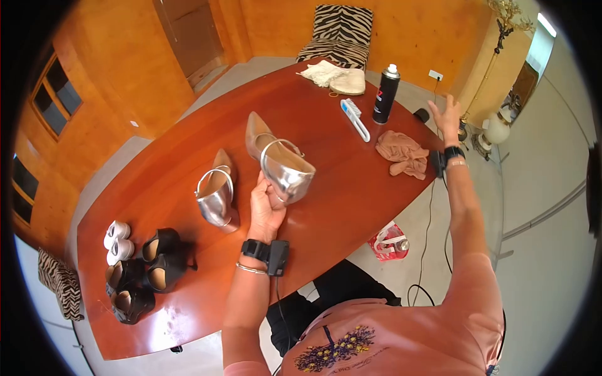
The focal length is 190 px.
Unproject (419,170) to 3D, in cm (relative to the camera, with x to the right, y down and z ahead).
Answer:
(30.0, -5.3, 44.6)

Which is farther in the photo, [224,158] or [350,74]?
[350,74]

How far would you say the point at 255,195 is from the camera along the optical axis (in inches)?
14.37

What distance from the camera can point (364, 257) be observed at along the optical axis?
1126mm

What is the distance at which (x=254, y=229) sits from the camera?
14.29 inches

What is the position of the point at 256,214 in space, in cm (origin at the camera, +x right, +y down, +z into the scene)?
(-9.7, 4.8, 36.5)

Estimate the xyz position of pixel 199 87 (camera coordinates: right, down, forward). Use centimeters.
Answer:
(-140.8, -135.4, 199.0)

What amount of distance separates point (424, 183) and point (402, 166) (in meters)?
0.080

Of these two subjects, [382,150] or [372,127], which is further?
[372,127]

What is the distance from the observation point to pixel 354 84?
0.600 metres

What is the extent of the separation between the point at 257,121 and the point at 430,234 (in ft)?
4.057

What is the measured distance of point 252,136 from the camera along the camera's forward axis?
0.382 metres

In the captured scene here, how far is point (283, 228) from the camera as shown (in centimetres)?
43.9

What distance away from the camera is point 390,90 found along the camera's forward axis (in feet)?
1.413

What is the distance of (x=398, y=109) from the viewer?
22.20 inches

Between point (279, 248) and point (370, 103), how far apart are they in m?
0.558

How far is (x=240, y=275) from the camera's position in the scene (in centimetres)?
32.6

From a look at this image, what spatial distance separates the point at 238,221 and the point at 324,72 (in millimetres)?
611

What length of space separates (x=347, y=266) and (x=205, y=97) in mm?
2239

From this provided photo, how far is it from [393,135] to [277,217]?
36.5cm
